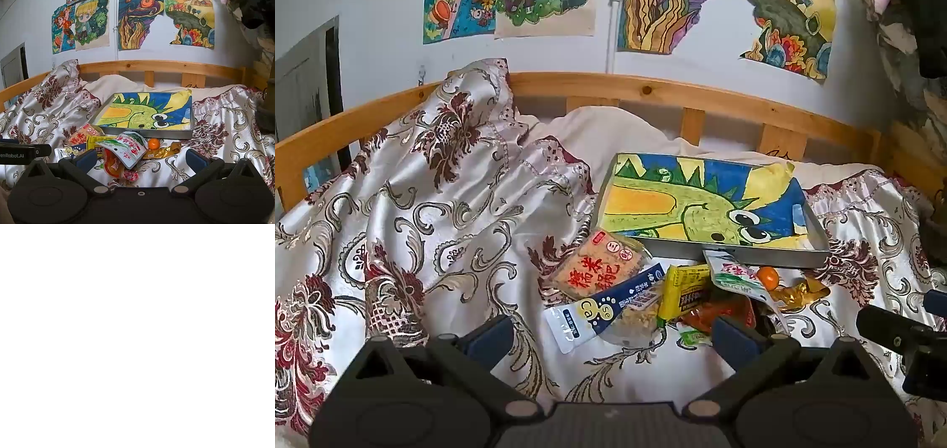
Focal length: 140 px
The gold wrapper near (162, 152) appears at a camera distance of 32.6 cm.
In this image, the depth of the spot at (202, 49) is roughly 60.2 cm.
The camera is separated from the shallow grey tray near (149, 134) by 40.2 cm.
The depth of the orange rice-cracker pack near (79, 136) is 40.1 cm.
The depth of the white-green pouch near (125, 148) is 28.0 cm.
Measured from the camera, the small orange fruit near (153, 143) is 36.0 cm away.
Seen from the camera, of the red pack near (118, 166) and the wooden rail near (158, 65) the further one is the wooden rail.
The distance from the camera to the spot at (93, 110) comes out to 57.1 cm.
